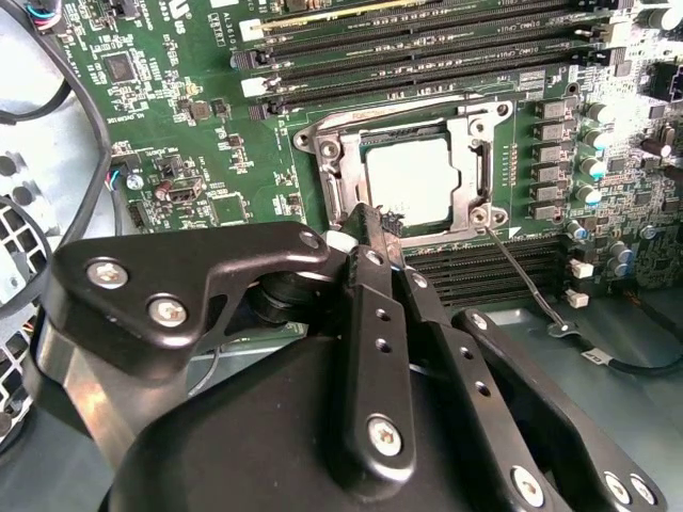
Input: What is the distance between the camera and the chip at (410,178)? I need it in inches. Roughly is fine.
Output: It's 8 in away.
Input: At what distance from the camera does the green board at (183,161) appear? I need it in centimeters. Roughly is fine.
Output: I'd estimate 21 cm.
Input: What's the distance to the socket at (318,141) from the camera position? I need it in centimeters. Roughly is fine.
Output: 20 cm.
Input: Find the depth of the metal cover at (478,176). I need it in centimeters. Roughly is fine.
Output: Approximately 21 cm.
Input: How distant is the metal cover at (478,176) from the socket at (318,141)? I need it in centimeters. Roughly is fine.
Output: Roughly 8 cm.
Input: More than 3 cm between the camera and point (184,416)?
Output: yes
